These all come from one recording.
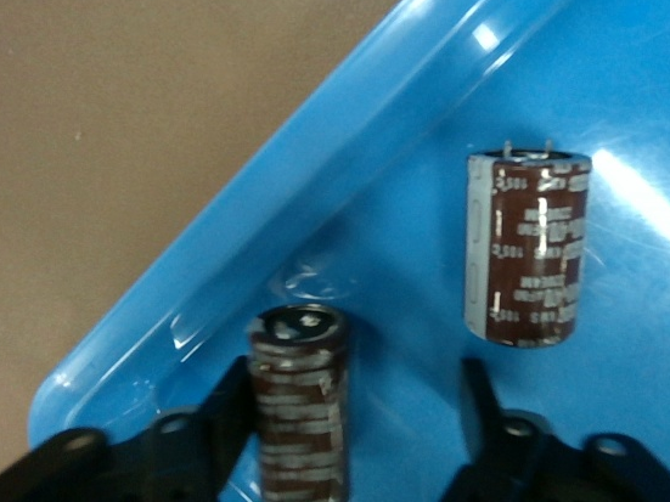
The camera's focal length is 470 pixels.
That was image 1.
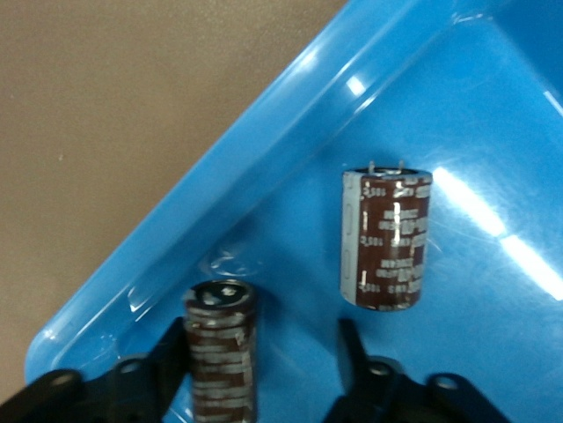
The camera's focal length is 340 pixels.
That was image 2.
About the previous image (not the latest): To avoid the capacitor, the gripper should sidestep left.
